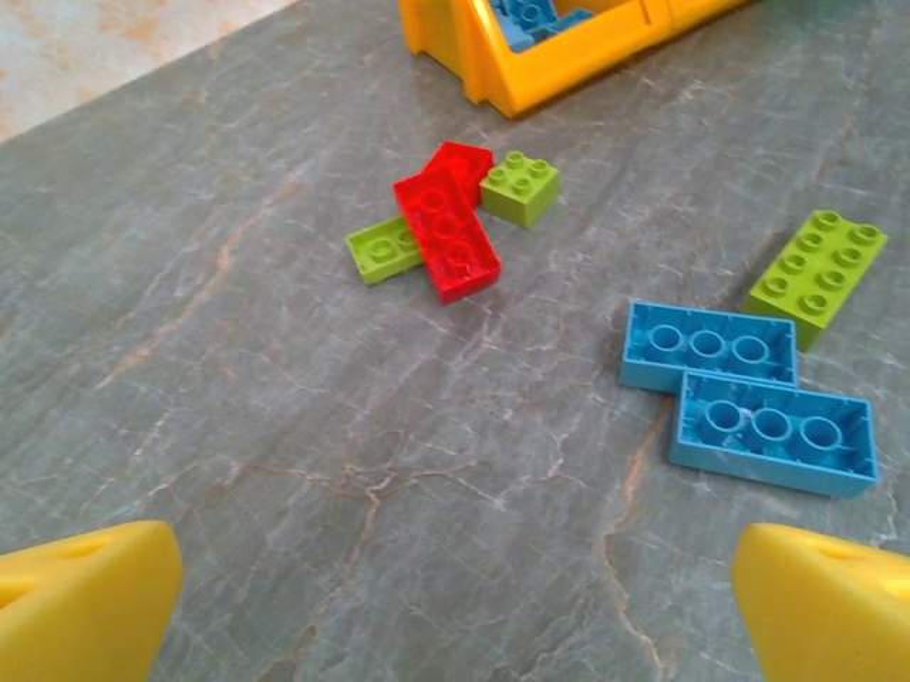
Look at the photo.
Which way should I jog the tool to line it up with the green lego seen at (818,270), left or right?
Right
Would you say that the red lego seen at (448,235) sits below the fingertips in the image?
No
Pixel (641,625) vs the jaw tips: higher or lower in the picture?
Lower
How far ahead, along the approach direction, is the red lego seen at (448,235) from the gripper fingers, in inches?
About 8.2 inches
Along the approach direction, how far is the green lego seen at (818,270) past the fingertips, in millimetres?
About 165 millimetres
